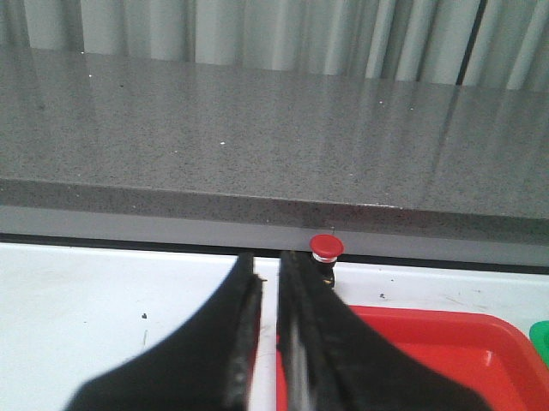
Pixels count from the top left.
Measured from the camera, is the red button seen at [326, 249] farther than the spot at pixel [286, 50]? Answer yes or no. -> No.
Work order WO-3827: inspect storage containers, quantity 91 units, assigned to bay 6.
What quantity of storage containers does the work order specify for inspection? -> 91 units
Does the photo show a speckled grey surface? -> Yes, a speckled grey surface extends across the upper part of the photo.
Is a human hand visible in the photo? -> No
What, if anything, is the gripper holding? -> Nothing
